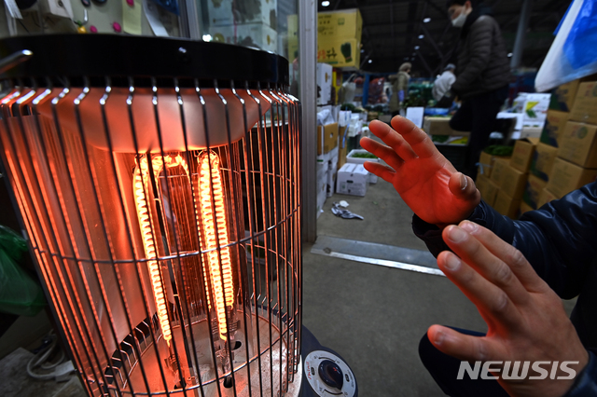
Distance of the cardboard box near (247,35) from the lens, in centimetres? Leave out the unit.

184.7

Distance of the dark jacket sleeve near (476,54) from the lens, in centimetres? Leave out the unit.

222.3

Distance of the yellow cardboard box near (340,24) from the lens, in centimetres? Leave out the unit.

299.6

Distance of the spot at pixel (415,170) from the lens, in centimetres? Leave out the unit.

92.2

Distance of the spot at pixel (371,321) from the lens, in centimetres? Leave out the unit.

154.6

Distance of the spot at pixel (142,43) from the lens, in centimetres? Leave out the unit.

60.9

